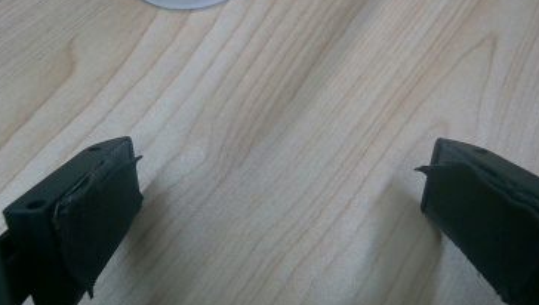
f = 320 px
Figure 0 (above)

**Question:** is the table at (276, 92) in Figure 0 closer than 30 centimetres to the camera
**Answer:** yes

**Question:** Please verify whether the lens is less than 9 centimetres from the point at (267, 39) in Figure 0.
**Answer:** no

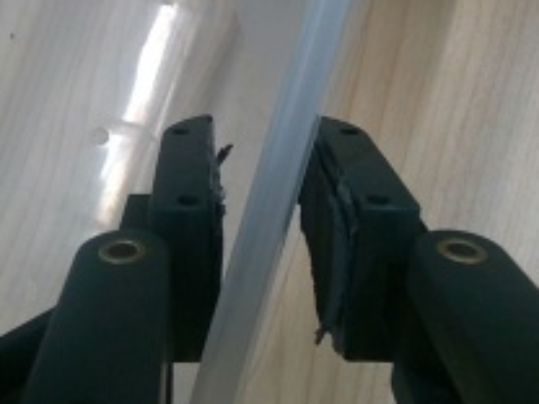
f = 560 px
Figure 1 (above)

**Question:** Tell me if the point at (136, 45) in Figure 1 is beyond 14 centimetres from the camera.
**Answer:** yes

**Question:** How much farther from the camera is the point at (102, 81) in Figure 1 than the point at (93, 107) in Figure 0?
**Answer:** 7.2 centimetres

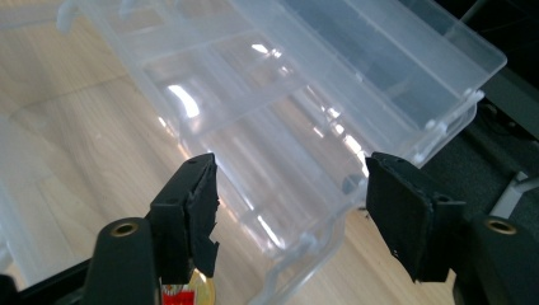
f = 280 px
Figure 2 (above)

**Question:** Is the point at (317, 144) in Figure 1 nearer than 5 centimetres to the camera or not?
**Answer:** no

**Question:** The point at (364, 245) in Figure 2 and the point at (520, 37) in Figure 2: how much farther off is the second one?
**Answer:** 100.9 centimetres

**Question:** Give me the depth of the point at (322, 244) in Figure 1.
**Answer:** 9.2 centimetres

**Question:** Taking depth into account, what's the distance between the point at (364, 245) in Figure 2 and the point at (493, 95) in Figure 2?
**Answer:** 142.7 centimetres

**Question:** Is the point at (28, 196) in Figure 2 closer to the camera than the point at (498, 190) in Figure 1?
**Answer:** no

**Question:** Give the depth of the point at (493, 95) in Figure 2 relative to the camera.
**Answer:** 130.3 centimetres

